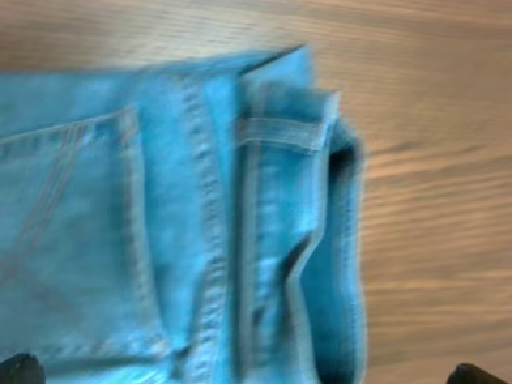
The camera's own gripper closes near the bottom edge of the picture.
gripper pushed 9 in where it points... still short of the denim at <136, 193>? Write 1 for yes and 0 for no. 0
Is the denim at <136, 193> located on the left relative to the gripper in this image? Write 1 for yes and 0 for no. 1
